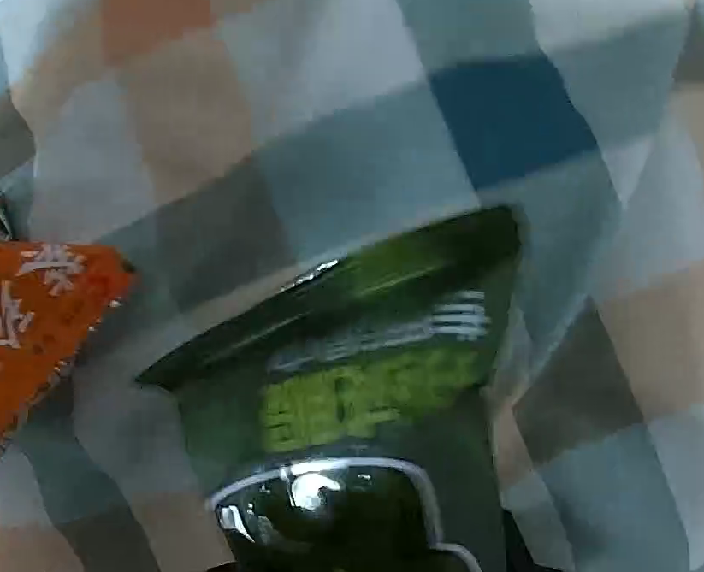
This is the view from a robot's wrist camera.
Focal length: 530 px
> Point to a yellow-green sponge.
not in the image
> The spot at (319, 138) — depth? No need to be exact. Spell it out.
one hundred twenty-six millimetres
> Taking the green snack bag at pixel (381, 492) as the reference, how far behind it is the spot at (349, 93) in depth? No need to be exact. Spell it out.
forty-seven millimetres
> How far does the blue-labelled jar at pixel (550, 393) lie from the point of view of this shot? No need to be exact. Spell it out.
not in view
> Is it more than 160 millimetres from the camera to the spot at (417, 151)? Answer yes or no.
no
